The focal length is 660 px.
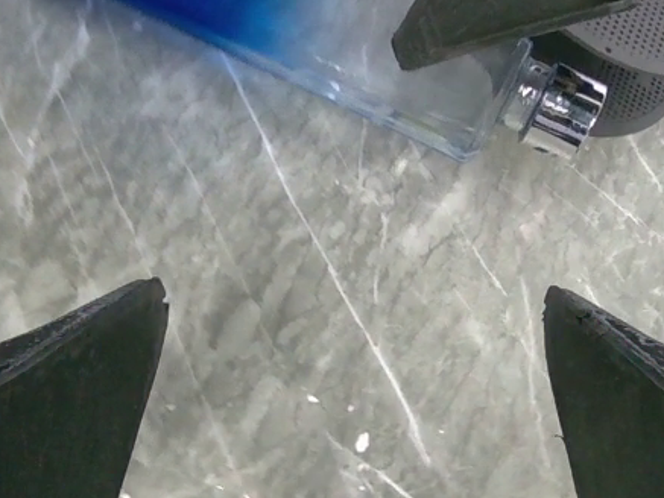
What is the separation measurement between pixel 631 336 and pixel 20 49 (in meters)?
0.296

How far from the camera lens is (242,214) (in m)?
0.308

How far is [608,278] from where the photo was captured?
0.353m

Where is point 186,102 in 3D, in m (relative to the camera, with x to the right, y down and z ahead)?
(-0.070, -0.071, 0.319)

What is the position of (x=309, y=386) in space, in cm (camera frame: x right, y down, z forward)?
(-0.9, 6.0, 29.0)

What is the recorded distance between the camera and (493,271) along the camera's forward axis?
0.335 meters

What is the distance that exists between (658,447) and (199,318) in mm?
224

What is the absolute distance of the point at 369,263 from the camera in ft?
1.041

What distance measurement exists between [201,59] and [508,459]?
24.4 cm

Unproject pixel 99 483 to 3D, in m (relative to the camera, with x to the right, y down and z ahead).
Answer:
(-0.041, 0.041, 0.120)

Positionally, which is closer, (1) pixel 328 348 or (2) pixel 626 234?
(1) pixel 328 348

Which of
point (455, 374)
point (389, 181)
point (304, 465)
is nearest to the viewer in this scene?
point (304, 465)

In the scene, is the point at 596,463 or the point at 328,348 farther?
the point at 328,348

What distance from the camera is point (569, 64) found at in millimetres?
401

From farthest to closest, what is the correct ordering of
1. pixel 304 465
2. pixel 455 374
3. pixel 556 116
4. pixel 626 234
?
pixel 626 234, pixel 455 374, pixel 304 465, pixel 556 116

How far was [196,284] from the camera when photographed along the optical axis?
292 mm

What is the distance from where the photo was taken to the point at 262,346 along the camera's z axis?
0.290 m

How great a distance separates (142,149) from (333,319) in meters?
0.117

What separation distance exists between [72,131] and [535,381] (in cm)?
24.8

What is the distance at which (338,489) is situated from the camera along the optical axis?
27.9 cm

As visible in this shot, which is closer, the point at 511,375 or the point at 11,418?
the point at 11,418

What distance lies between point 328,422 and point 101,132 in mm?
165

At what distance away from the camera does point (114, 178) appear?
11.74 inches
